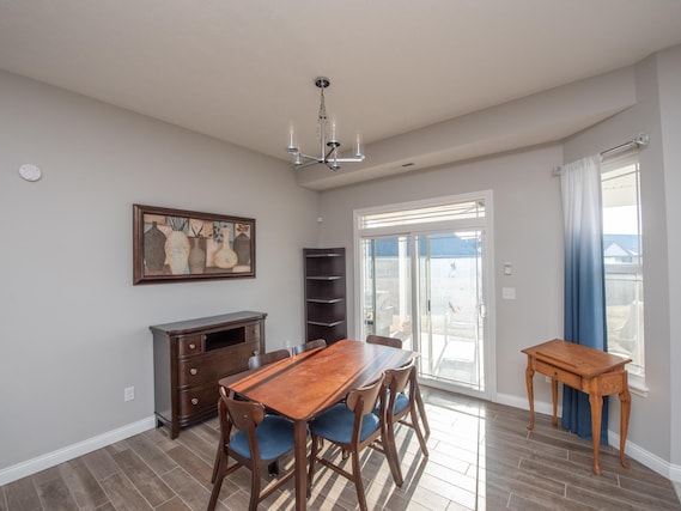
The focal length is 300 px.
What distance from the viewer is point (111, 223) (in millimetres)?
2712

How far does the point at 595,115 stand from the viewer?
2.40 m

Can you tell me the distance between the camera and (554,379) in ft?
8.22

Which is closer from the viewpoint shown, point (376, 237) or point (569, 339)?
point (569, 339)

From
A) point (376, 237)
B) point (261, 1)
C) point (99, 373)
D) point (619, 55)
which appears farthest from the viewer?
point (376, 237)

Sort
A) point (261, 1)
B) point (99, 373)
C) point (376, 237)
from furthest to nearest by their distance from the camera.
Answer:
1. point (376, 237)
2. point (99, 373)
3. point (261, 1)

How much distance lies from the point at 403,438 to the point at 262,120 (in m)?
3.23

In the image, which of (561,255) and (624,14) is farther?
(561,255)

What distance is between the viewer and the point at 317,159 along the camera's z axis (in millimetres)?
2165

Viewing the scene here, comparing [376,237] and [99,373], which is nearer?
[99,373]

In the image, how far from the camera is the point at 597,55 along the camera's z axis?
2.11m

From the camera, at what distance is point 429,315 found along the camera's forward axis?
12.3ft

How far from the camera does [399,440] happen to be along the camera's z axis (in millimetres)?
2572

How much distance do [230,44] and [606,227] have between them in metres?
3.21

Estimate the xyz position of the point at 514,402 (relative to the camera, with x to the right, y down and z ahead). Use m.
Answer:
(1.80, 1.53, 3.12)

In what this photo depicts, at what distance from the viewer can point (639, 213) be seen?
2.30m

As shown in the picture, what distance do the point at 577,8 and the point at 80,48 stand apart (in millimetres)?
3071

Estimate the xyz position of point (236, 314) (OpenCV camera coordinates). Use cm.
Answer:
(-118, 67, 347)

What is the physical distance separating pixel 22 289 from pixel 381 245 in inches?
138

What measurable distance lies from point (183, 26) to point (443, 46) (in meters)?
1.63

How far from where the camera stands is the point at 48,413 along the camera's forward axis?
2357 millimetres

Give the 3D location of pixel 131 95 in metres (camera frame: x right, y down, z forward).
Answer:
(-1.75, -1.34, 2.57)

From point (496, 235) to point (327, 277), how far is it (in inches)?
88.6
